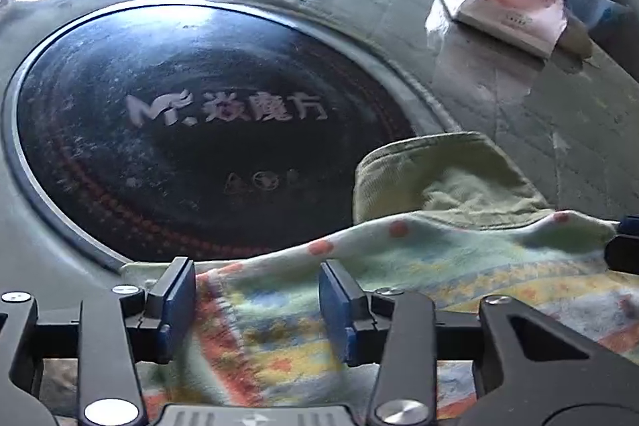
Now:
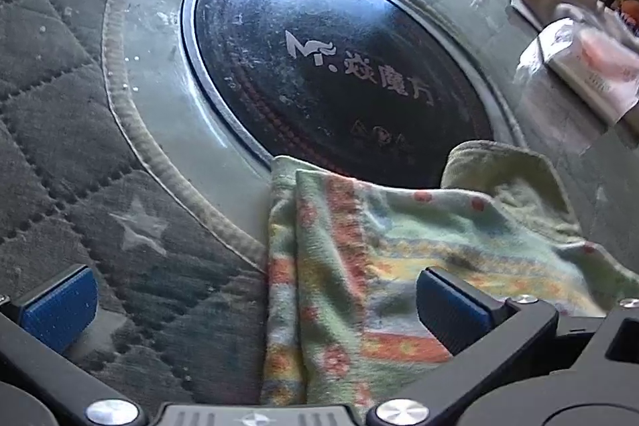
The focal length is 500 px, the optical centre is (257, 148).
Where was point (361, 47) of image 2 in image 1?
[223, 82]
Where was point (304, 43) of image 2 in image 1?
[151, 104]
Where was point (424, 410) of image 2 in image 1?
on the gripper
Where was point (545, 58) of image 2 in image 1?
[451, 14]
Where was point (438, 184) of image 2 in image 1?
[349, 217]
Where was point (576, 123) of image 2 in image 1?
[507, 71]
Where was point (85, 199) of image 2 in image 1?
out of view
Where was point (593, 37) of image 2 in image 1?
out of view
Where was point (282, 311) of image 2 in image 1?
out of view
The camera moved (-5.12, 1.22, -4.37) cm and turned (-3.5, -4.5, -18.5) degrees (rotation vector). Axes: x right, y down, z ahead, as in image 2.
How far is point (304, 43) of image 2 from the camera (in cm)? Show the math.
Match in image 1: (151, 104)
Lens distortion: small
With the camera's turn undone = (151, 104) rotated by (3.5, 4.5, 18.5) degrees = (214, 49)
Disparity in x = 214 - 304 = -90 px
Pixels from centre = 214 - 257 = -43 px
Depth = (focal length * move right - pixels from centre * move ahead) / disparity = (500 * (-5.12) - (-43) * (-4.37)) / (-90) = (-2560 - 187.91) / (-90) = -2747.91 / (-90) = 30.5 cm
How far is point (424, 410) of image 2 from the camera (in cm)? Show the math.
Match in image 1: it moves with the camera, so can't triangulate
Depth ~ 6.1 cm
